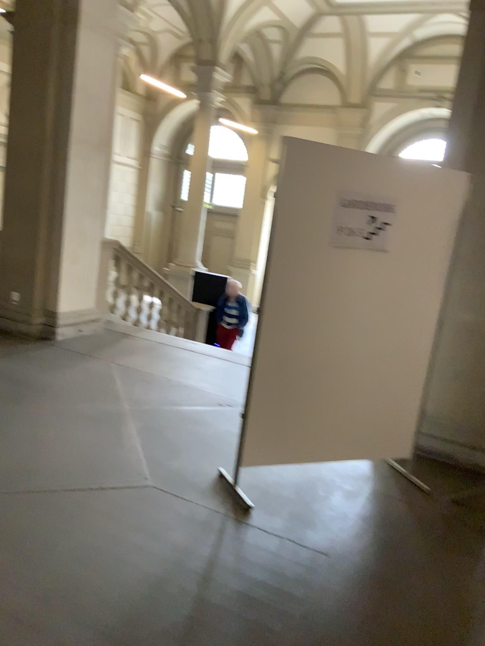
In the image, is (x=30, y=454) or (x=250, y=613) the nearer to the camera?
(x=250, y=613)

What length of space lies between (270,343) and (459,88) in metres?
2.43

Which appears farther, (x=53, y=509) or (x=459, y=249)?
(x=459, y=249)

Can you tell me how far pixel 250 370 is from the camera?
2912 millimetres

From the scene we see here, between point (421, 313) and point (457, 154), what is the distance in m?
1.35

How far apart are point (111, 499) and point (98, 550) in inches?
16.7

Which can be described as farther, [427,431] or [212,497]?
[427,431]

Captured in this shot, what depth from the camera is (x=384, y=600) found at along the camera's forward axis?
7.52 ft

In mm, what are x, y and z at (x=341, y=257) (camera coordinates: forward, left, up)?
(2963, -535, 350)

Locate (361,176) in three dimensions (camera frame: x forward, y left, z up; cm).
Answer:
(290, -63, 78)

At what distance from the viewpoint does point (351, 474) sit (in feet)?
11.2

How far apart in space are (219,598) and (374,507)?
122 cm

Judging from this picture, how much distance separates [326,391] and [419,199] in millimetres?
1218

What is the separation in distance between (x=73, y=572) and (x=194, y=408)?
2.10 metres

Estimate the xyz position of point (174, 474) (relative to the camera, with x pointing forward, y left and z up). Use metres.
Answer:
(3.13, 0.40, -0.89)

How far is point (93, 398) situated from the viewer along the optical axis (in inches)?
163

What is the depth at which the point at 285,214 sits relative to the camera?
110 inches

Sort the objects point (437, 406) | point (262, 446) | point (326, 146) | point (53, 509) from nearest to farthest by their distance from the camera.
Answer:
1. point (53, 509)
2. point (326, 146)
3. point (262, 446)
4. point (437, 406)

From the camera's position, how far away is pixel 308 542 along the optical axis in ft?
8.67

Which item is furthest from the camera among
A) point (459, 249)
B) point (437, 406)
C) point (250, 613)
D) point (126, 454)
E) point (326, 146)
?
point (437, 406)

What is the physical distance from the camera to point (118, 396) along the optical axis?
14.1 feet

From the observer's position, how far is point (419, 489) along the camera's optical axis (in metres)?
3.37

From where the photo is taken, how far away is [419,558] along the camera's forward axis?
2645 millimetres
